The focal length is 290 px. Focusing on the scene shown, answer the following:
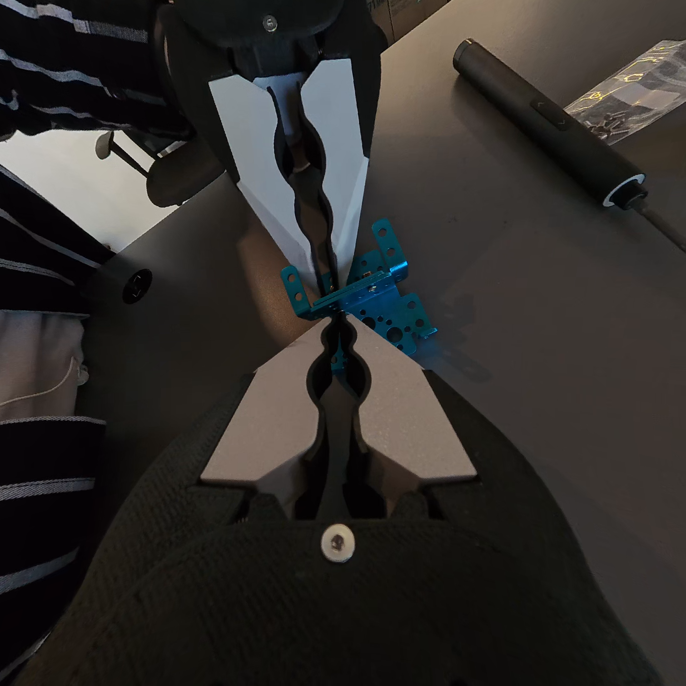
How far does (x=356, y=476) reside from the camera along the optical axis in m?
0.14

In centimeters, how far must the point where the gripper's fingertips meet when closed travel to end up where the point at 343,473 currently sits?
7.7

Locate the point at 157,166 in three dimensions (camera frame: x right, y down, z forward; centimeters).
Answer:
(-107.3, -101.8, 166.1)

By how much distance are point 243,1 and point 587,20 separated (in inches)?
8.40

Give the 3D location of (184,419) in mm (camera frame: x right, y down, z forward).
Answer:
(-102, 49, 186)

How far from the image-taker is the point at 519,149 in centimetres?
16.6

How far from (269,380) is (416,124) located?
8.41 inches

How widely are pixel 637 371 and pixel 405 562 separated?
0.413 feet

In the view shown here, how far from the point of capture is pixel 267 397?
0.283 ft

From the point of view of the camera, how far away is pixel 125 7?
6.78 inches

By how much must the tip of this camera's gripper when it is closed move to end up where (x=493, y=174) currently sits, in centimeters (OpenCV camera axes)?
(8.9, -8.5, 1.4)

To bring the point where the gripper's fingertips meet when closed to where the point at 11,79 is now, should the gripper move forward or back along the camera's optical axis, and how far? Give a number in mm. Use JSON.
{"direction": "forward", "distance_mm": 48}

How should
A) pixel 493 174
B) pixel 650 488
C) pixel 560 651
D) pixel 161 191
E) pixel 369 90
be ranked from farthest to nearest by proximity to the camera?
pixel 161 191 > pixel 493 174 > pixel 369 90 > pixel 650 488 > pixel 560 651

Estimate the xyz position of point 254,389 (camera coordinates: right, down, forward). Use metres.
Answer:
(-0.027, 0.014, 0.089)

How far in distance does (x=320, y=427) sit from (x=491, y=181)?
0.17m

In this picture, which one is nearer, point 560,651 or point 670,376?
point 560,651

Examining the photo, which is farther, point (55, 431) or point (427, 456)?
point (55, 431)

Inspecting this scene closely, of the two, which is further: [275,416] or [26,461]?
[26,461]

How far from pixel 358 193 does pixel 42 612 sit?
26.0 cm

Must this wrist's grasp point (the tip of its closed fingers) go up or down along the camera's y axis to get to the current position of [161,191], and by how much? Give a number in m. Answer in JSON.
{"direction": "up", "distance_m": 0.810}

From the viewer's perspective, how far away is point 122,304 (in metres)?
0.26

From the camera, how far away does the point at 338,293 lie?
0.436 ft

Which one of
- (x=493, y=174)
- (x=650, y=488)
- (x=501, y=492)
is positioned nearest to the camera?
(x=501, y=492)

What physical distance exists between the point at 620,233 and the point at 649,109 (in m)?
0.07

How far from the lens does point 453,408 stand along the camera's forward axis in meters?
0.08

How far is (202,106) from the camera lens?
0.406 ft

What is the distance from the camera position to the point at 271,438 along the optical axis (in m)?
0.07
